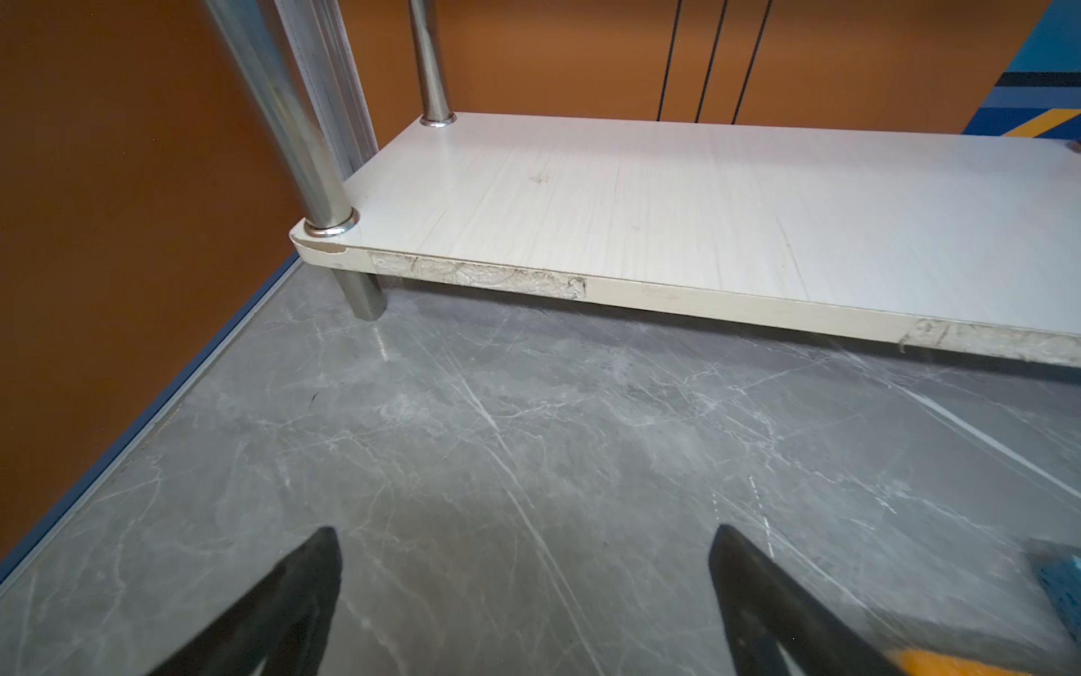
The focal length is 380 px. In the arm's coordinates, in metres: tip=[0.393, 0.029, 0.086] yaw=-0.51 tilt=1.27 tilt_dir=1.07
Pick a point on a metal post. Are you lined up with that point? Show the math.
Metal post: pixel (437, 116)
Going straight down, the gripper lands at: (526, 623)
Gap right in the picture ≈ -0.071 m
Gap up in the picture ≈ 0.317 m
Picture right, in the arm's axes = (cos(yaw), sin(yaw)) = (cos(-0.51), sin(-0.51)) = (0.873, -0.488)
Picture up, in the arm's axes = (-sin(yaw), cos(yaw)) = (0.488, 0.873)
Move = gap right * picture right + gap up * picture up = -0.071 * (0.873, -0.488) + 0.317 * (0.488, 0.873) = (0.093, 0.311) m
Goal = tip + move = (0.393, 0.029) + (0.093, 0.311) = (0.486, 0.340) m
Length of the move = sqrt(0.093^2 + 0.311^2) = 0.325 m
Lined up (within 0.02 m)? 0.325 >= 0.02, so no
